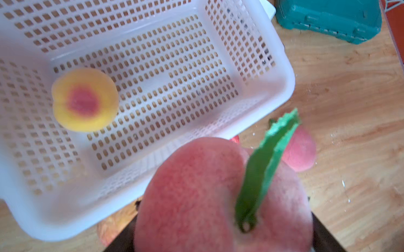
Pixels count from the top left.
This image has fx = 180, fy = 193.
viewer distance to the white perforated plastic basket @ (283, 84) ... 264 millimeters.
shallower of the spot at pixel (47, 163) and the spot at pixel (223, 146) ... The spot at pixel (223, 146).
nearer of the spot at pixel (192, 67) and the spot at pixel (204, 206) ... The spot at pixel (204, 206).
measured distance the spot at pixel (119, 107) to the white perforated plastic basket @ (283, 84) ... 260 millimeters.
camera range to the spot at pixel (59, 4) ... 246 millimeters.
